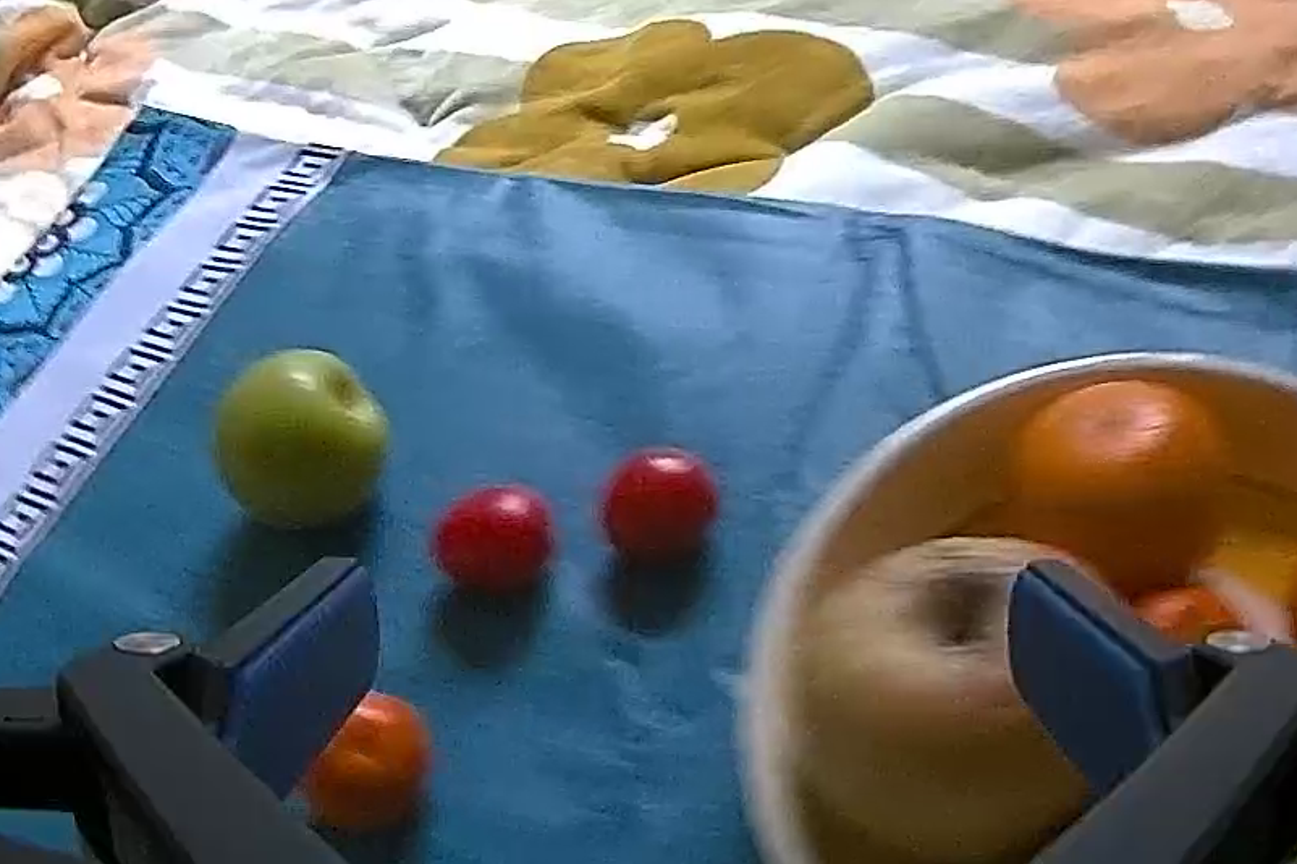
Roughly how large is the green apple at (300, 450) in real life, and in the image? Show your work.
Real span: about 5.4 cm
Edge pixels: (300, 348), (300, 529)
Apparent span = 529 - 348 = 181 px
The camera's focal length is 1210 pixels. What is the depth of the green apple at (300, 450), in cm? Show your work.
Depth = focal length * real span / apparent span = 1210 * 5.4 / 181 = 36.1 cm
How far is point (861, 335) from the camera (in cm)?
38.6
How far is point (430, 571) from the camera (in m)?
0.344
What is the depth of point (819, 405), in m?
0.369
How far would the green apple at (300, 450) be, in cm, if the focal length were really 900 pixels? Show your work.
Depth = focal length * real span / apparent span = 900 * 5.4 / 181 = 26.9 cm
